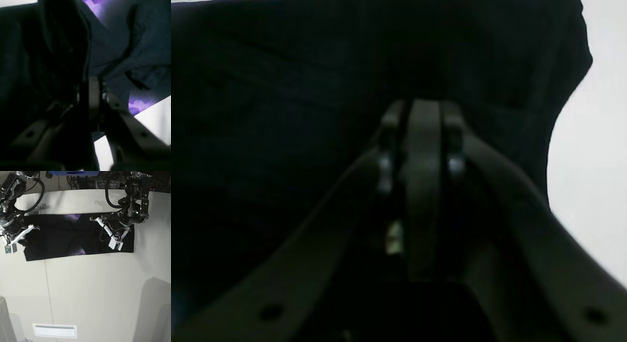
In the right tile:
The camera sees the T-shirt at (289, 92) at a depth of 0.211 m.
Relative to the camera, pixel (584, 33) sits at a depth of 0.188 m.
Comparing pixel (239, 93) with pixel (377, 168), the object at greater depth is pixel (239, 93).
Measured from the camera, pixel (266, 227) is 0.199 m away.
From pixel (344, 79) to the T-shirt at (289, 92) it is 0.033 m.
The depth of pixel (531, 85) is 0.175 m.
